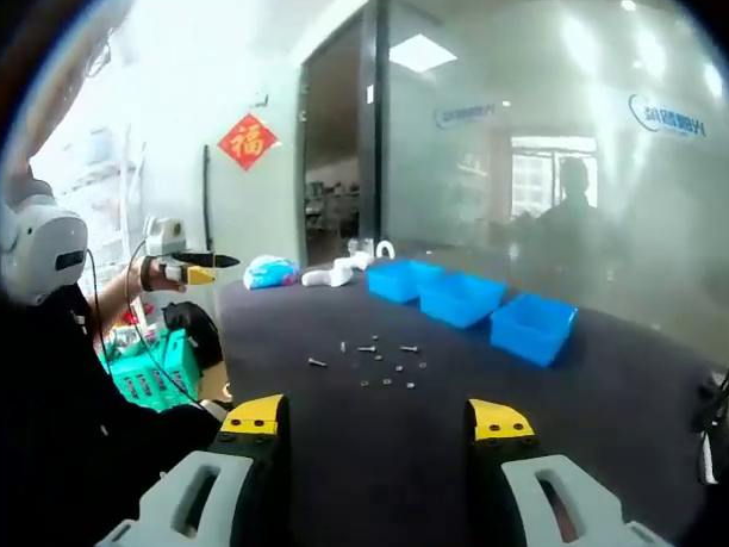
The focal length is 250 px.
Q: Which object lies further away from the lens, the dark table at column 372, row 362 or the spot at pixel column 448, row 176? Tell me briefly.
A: The spot at pixel column 448, row 176 is farther.
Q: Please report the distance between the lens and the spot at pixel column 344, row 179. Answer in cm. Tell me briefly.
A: Roughly 142.0 centimetres.
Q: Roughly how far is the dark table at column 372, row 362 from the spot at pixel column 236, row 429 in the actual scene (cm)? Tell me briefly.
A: Around 28.0 centimetres.
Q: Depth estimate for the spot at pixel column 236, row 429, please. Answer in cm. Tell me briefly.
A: Roughly 7.2 centimetres from the viewpoint.
